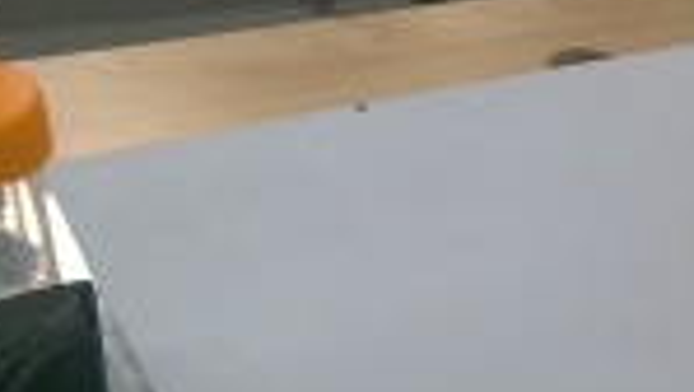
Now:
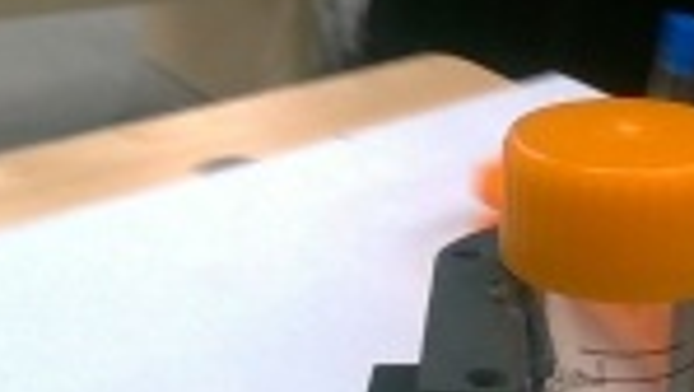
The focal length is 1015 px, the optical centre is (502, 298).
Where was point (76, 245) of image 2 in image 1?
[451, 126]
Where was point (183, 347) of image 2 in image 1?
[561, 256]
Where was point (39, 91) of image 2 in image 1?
out of view
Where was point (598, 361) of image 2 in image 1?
out of view
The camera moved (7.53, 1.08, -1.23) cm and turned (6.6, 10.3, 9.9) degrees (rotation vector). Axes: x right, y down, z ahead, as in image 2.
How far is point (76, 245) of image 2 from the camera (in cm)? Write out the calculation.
In image 1: (451, 126)
Lens distortion: small
With the camera's turn undone = (451, 126) rotated by (-6.6, -10.3, -9.9) degrees = (247, 269)
Shift in x = 247 - 76 = 171 px
Pixels from centre = 247 - 502 = -255 px
Depth = (focal length * move right - pixels from centre * move ahead) / shift = (1015 * 7.53 - (-255) * (-1.23)) / 171 = (7642.95 - 313.65) / 171 = 7329.3 / 171 = 42.9 cm
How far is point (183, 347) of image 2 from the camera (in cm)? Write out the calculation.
In image 1: (561, 256)
Lens distortion: small
With the camera's turn undone = (561, 256) rotated by (-6.6, -10.3, -9.9) degrees = (381, 379)
Shift in x = 381 - 183 = 198 px
Pixels from centre = 381 - 502 = -121 px
Depth = (focal length * move right - pixels from centre * move ahead) / shift = (1015 * 7.53 - (-121) * (-1.23)) / 198 = (7642.95 - 148.83) / 198 = 7494.12 / 198 = 37.8 cm
